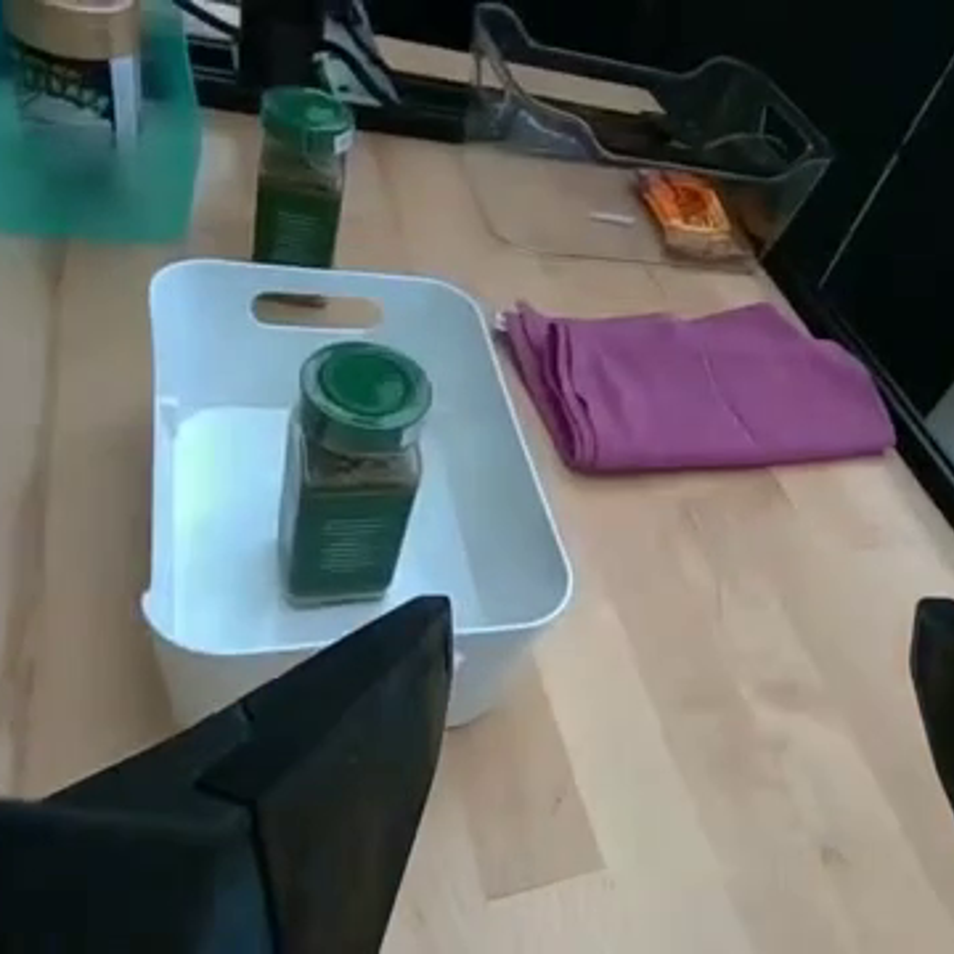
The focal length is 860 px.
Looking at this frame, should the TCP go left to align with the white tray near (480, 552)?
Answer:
yes
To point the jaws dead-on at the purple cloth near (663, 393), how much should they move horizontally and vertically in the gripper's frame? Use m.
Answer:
right by 0.028 / down by 0.076
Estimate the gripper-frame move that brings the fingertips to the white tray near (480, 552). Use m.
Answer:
left by 0.064 / down by 0.110 / forward by 0.255
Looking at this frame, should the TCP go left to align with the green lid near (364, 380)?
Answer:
yes
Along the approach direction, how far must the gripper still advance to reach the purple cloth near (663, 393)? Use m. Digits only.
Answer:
0.406
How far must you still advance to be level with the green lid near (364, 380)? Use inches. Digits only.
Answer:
7.5
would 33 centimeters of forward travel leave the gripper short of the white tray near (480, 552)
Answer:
no
